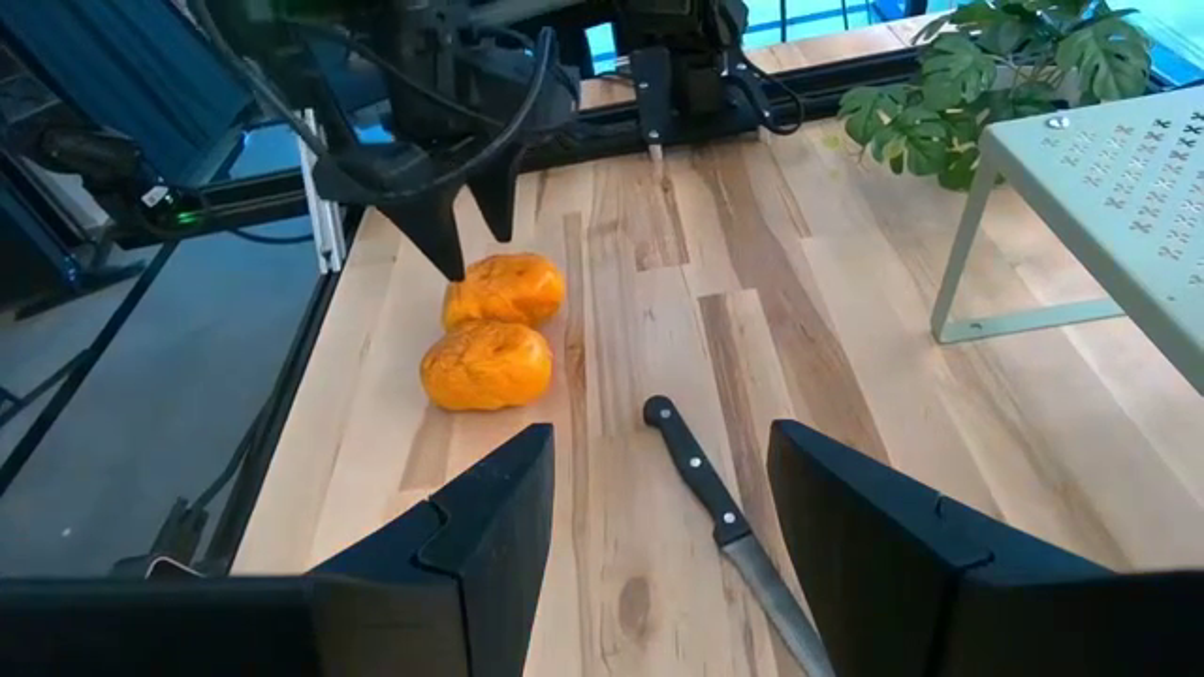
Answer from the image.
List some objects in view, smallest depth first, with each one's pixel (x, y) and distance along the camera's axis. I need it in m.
1. light green metal rack: [1120, 185], 0.250 m
2. knife with black handle: [732, 533], 0.327 m
3. green potted plant: [984, 62], 0.427 m

